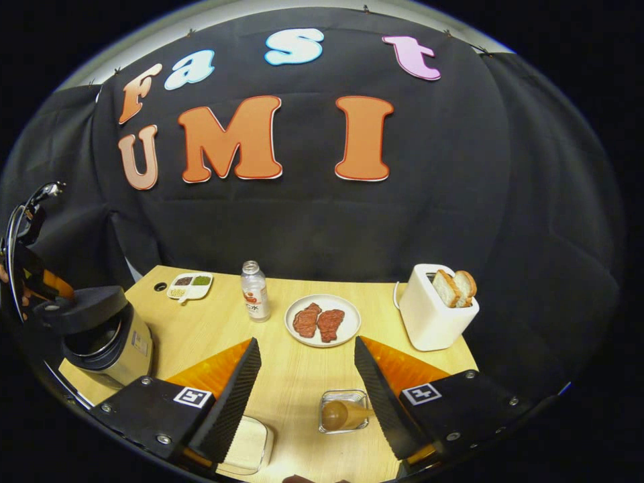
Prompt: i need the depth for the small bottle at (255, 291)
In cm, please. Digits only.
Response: 47.1

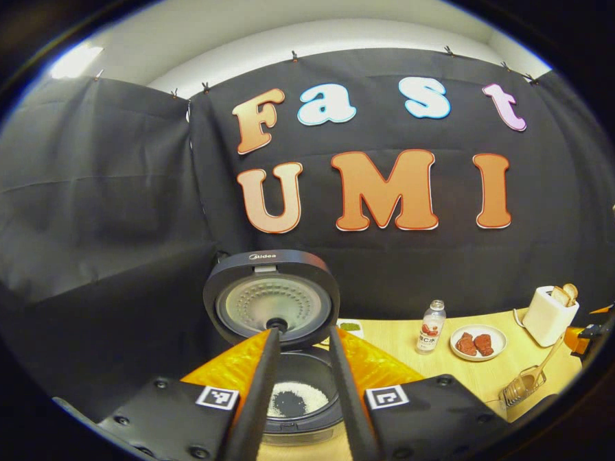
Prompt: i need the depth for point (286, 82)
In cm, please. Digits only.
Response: 79.3

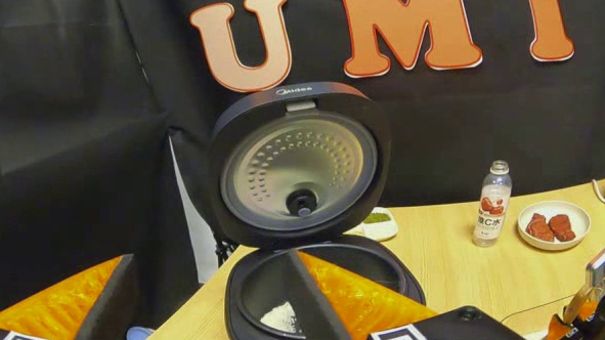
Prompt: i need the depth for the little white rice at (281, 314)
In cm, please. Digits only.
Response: 43.1

